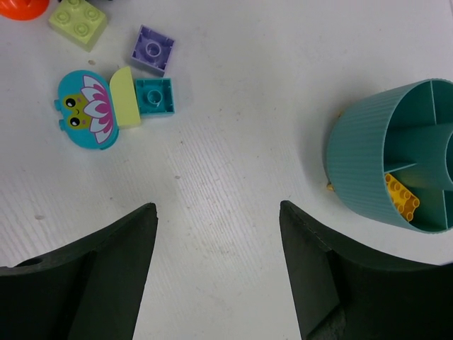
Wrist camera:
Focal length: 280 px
Looking at the image, the ribbed teal tub at (395, 132) is positioned relative to the purple brick at (153, 47) in this vertical direction: down.
To reach the purple brick at (153, 47), the ribbed teal tub at (395, 132) would have to move horizontally in the image, toward the left.
